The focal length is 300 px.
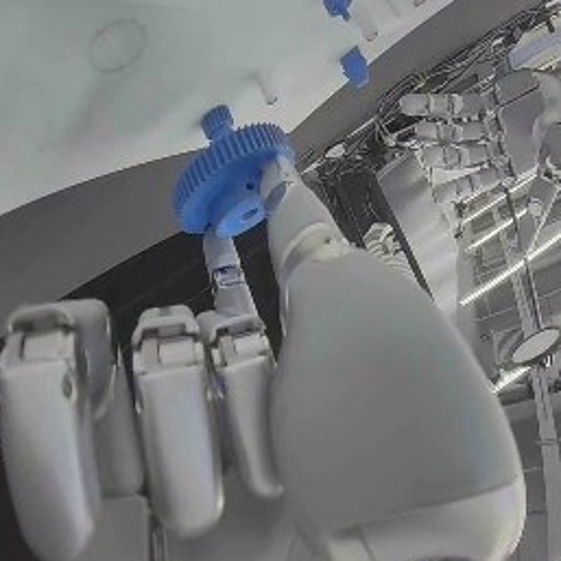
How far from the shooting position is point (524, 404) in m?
2.423

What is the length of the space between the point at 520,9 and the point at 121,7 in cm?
55.3

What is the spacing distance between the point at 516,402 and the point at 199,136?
378.4 cm

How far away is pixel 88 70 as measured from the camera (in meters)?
0.089

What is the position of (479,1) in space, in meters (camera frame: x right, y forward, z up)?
(0.217, 0.224, 0.256)

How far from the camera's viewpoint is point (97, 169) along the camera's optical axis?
15.3 cm

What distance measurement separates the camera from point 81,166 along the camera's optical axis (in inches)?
5.54

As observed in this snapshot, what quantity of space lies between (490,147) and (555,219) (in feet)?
17.172

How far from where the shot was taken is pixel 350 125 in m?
0.546

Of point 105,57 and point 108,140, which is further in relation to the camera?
point 108,140

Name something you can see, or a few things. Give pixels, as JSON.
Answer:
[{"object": "gear", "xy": [230, 177]}]

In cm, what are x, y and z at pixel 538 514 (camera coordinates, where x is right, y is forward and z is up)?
(226.1, 167.3, -173.3)

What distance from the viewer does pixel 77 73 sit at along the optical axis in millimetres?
86

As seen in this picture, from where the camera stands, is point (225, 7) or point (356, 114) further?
point (356, 114)

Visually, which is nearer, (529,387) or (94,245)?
(94,245)

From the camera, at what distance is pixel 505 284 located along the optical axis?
3743mm

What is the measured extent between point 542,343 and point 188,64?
35.96 inches

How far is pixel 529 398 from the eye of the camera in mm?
2478
